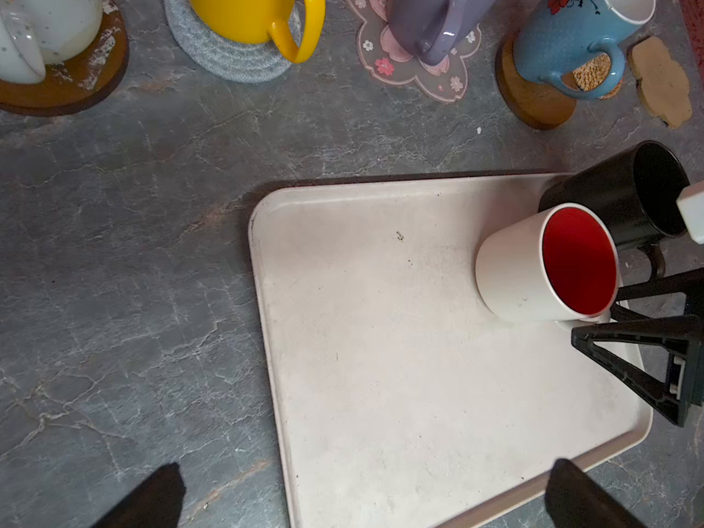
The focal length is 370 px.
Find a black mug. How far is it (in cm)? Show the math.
Location: (623, 195)
Opposite edges: (606, 226), (654, 140)
Size in pixels = √((654 − 606)² + (226 − 140)²) = 98 px
Real size ≈ 8.3 cm
Depth = focal length × real size / size in pixels = 370 × 8.3 / 98 = 31.3 cm
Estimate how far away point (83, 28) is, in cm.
22.7
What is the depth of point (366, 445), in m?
0.28
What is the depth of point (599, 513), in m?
0.08
